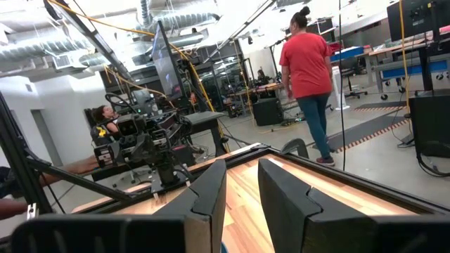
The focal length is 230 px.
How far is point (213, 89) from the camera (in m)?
5.583
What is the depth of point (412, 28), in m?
2.391
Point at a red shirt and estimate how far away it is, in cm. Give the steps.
Location: (307, 84)
Opposite edges: (305, 33), (306, 95)
Apparent size = √((306 - 305)² + (95 - 33)²) = 62 px
Actual size ≈ 62.0 cm
Depth = focal length · actual size / apparent size = 230 · 62.0 / 62 = 230.0 cm
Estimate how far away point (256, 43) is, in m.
5.474
